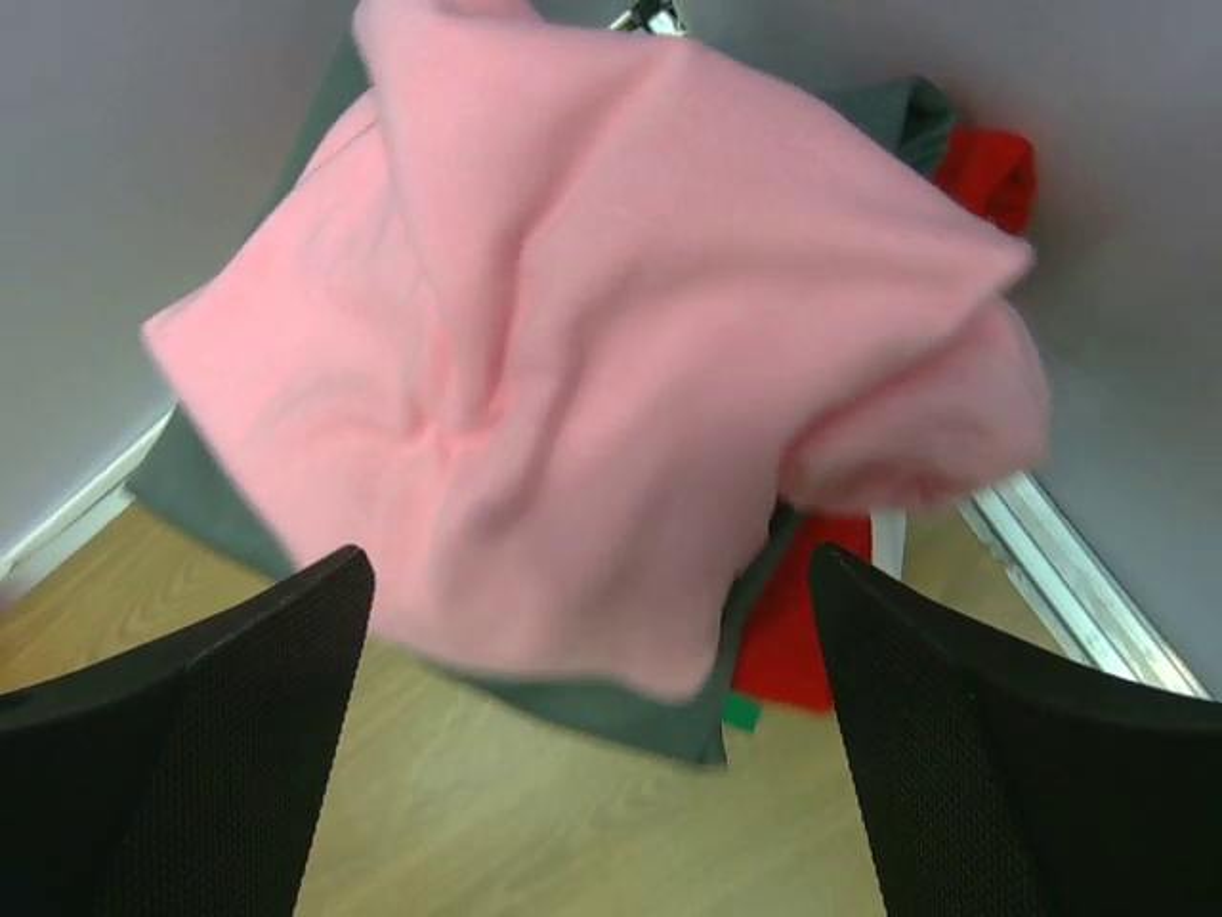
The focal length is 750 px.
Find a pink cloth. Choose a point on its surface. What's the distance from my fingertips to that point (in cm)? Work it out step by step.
Where the fingertips would meet: pixel (585, 562), depth ≈ 14.9 cm
Pink cloth: pixel (583, 281), depth ≈ 16.4 cm
Forward = object depth - fingertip depth = 16.4 - 14.9 = 1.5 cm
Right of the fingertips ≈ -0.1 cm
Down from the fingertips ≈ -5.9 cm
Distance = √(forward² + right² + down²) = √(1.5² + (-0.1)² + (-5.9)²) = 6.1 cm
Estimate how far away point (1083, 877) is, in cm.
6.5
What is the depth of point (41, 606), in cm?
46.9
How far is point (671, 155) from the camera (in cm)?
15.9
